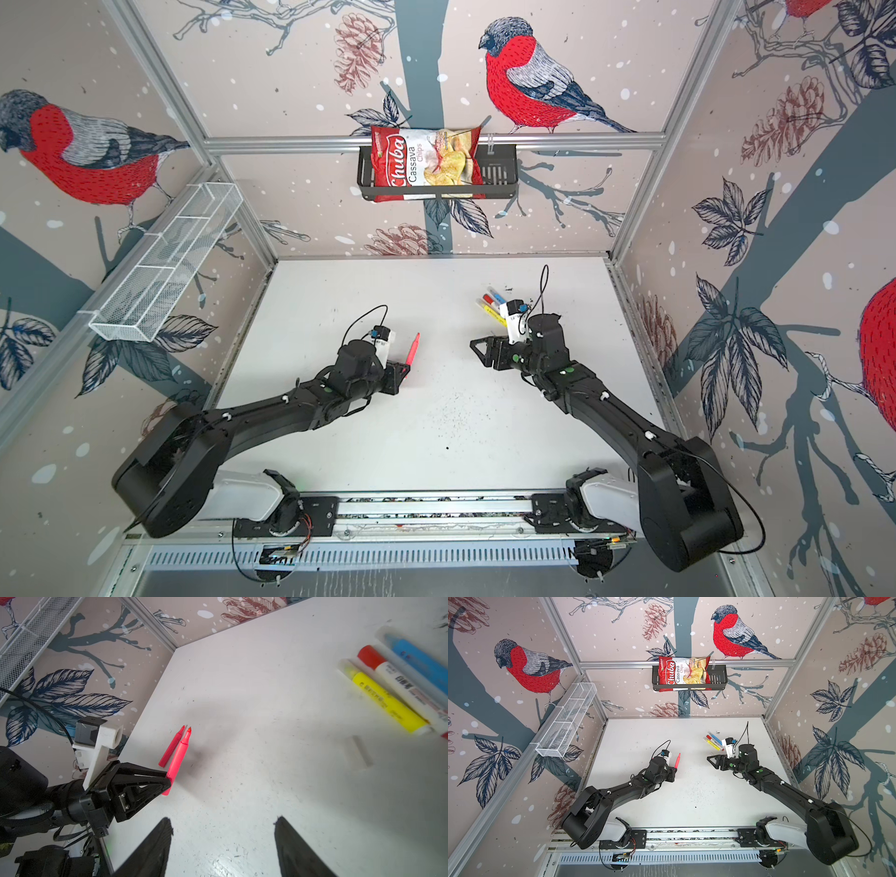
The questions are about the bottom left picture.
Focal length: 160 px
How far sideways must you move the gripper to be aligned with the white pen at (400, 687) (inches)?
8.2 in to the right, more or less.
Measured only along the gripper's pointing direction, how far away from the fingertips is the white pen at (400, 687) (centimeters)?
About 12.2 cm, forward only.
